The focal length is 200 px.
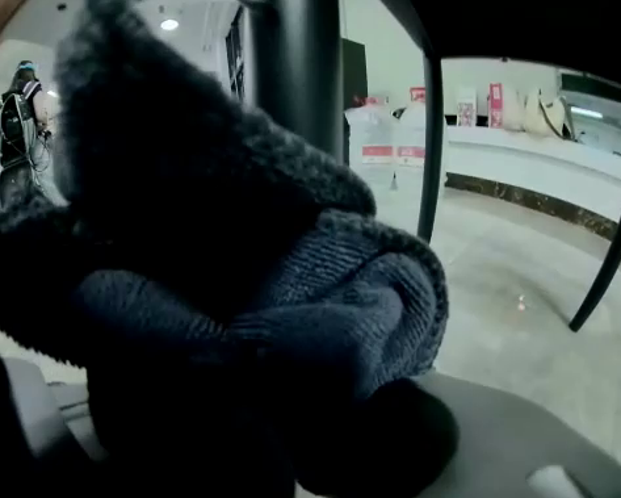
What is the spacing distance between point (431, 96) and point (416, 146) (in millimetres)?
741

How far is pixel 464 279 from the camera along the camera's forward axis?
0.353 m

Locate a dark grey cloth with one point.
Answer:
[238, 267]

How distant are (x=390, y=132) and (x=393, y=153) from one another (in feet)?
0.427

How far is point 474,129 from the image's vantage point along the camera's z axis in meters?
0.907

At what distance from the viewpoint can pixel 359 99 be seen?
0.996 metres

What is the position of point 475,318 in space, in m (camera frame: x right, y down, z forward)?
(0.274, 0.113, 0.260)

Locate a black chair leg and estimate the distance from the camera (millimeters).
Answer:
[431,147], 284 millimeters

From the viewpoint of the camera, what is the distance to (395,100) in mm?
1458

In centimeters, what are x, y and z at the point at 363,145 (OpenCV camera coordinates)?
(29.9, -59.9, 105.3)

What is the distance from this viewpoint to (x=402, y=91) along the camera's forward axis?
137.4cm

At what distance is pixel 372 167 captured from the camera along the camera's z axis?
1.095 m

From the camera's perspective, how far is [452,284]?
344 millimetres

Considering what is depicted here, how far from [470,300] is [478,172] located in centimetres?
117.5

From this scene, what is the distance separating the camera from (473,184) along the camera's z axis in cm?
104.1
